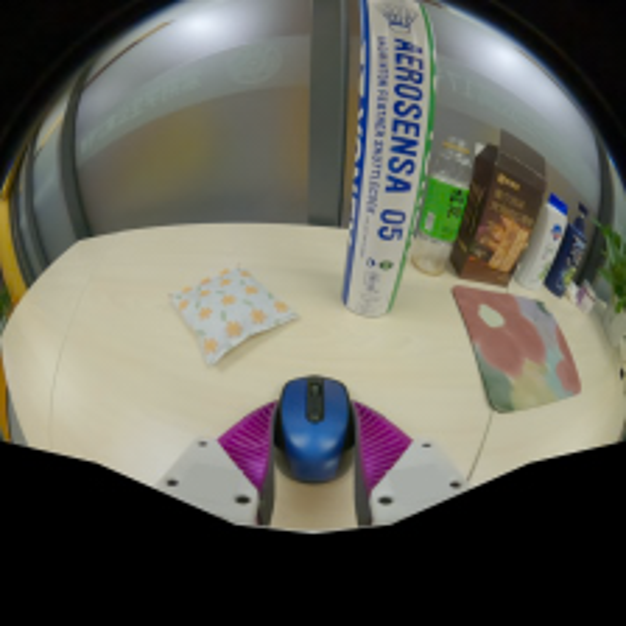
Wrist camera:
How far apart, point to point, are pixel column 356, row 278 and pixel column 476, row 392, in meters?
0.178m.
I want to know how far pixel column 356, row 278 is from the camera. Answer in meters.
0.247m.
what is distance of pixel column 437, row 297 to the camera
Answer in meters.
0.304m.
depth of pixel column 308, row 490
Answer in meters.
0.147m.
